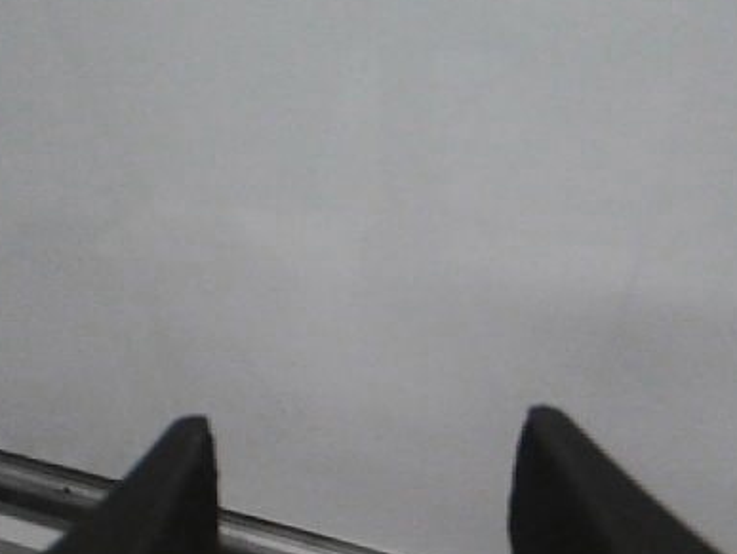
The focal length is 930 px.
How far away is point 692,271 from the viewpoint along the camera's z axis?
0.26 m

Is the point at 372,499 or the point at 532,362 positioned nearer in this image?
the point at 532,362

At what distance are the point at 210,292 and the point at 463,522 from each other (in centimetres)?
12.3

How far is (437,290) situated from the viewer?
0.29 m

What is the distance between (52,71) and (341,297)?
0.12 meters

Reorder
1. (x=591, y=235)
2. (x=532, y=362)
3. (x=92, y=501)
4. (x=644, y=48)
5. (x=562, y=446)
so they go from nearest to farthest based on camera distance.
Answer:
(x=562, y=446) → (x=644, y=48) → (x=591, y=235) → (x=532, y=362) → (x=92, y=501)

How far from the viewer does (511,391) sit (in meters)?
0.30

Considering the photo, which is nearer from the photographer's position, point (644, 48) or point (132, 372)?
point (644, 48)

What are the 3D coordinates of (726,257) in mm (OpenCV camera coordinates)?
(97, -5, 252)

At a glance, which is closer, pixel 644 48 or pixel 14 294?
pixel 644 48

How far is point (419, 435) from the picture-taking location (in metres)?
0.33

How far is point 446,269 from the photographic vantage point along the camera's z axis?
0.29 metres

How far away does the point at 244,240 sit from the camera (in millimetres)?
314

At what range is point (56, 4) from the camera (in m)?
0.30

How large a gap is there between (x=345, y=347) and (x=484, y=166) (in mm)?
88

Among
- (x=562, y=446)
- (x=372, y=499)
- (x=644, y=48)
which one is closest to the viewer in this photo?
(x=562, y=446)

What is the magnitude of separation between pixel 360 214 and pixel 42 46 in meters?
0.12

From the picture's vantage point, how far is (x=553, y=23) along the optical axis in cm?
23.9

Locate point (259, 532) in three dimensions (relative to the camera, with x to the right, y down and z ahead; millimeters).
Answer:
(-44, 103, 386)

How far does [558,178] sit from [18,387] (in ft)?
0.84

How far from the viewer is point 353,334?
31.6 cm

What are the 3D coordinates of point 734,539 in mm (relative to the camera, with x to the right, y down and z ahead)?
(115, 82, 299)

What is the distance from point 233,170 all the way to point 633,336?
13.5 centimetres
